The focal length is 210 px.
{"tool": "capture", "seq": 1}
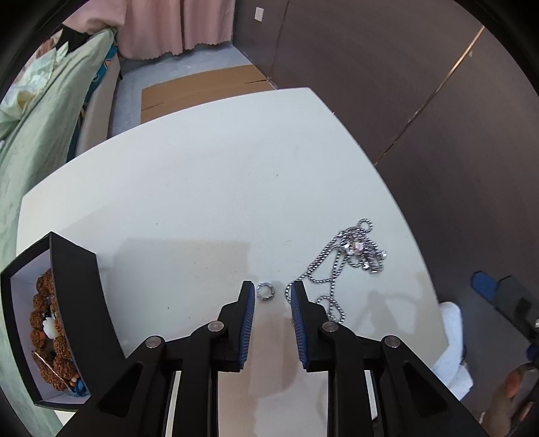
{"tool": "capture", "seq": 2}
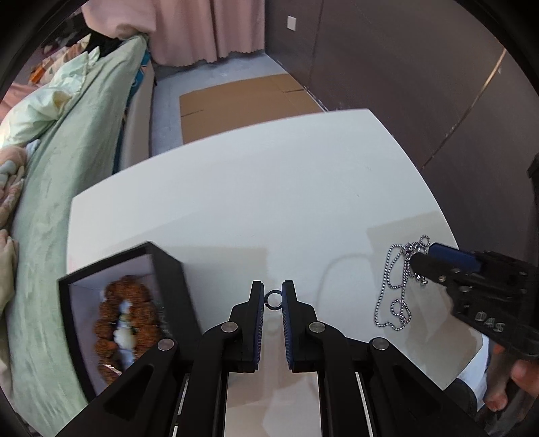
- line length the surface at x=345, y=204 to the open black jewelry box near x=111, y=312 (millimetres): 233
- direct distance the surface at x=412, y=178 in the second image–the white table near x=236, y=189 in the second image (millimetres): 202
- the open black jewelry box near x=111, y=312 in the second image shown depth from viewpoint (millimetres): 127
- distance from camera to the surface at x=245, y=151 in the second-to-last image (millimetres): 179
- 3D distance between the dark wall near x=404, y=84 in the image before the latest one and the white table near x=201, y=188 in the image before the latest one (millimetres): 547
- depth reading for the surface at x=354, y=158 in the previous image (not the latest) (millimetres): 193
